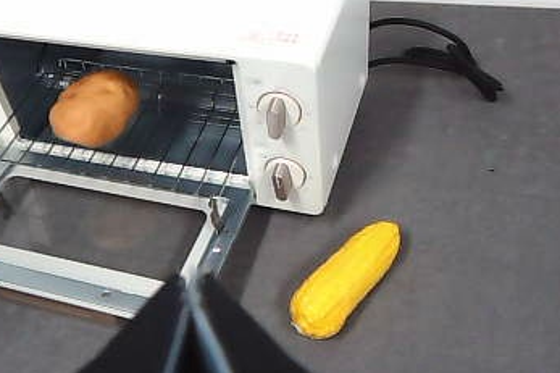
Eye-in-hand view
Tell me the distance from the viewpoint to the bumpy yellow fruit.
60.0 cm

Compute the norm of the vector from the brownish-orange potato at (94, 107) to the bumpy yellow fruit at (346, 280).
27.0 cm

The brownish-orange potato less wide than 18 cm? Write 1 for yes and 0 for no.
1

